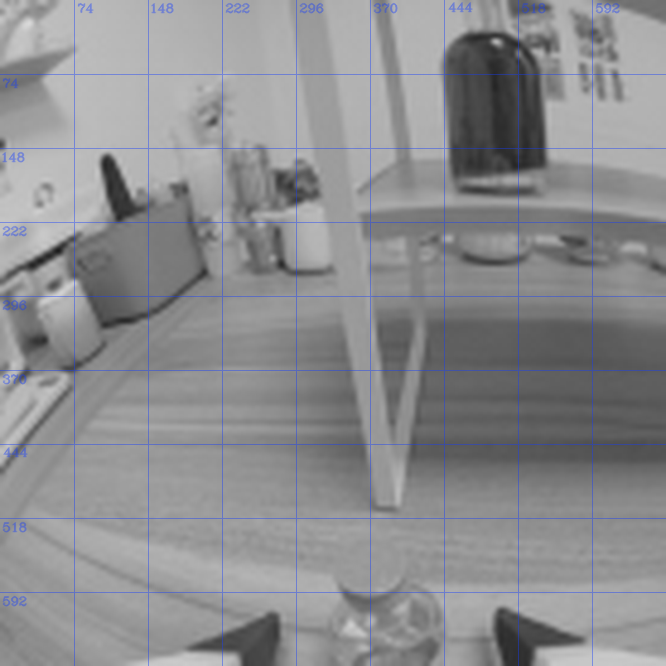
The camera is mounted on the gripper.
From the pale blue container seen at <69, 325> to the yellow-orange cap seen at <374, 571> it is 536 millimeters.
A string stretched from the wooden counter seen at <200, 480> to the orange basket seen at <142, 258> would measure 396 millimeters.
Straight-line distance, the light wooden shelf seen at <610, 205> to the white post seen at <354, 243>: 97 millimeters.
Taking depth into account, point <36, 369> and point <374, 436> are 610 millimeters apart.
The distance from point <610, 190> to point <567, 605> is 196 millimeters.
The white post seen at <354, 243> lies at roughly 146 millimeters from the camera.
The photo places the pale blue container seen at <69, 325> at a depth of 479 millimeters.
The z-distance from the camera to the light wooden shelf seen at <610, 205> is 127 millimeters.
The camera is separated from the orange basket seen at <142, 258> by 550 millimeters.
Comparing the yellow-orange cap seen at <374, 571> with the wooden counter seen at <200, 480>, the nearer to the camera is the yellow-orange cap.
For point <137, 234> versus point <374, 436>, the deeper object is point <137, 234>.
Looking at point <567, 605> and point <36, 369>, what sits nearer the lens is point <567, 605>.
